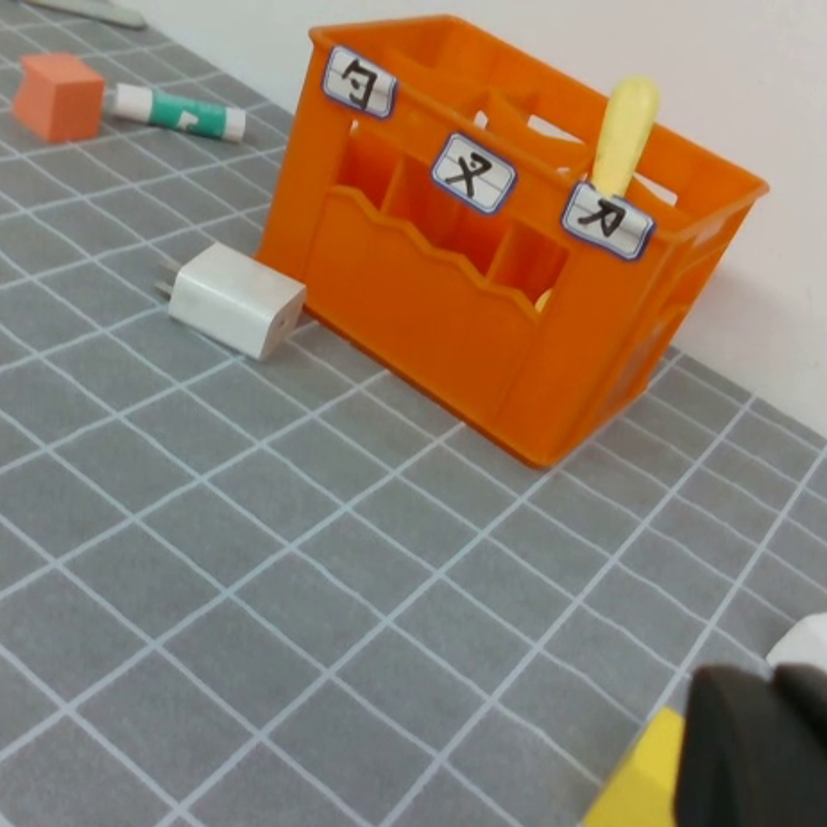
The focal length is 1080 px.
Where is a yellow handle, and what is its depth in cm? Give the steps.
Position in the image: (630, 111)
Opposite edges: (602, 130), (645, 142)
Size in pixels = √((645 - 602)² + (142 - 130)²) = 45 px
Actual size ≈ 1.8 cm
Depth = focal length · actual size / size in pixels = 1080 · 1.8 / 45 = 43.2 cm
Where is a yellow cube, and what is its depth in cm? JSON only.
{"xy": [630, 815], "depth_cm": 34.4}
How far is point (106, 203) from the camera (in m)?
0.565
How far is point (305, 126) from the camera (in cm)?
51.7
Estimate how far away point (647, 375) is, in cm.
56.1
